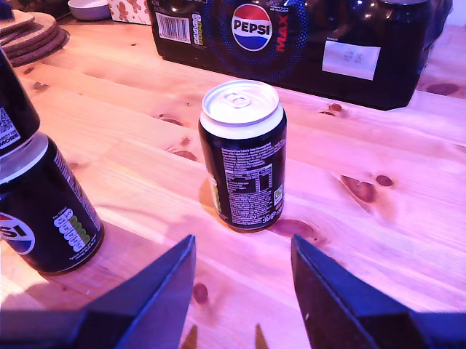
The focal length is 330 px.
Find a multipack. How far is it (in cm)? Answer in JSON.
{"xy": [306, 44], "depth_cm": 39.5}
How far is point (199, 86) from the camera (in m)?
0.47
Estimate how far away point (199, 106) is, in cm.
43.6
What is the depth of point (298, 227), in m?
0.29
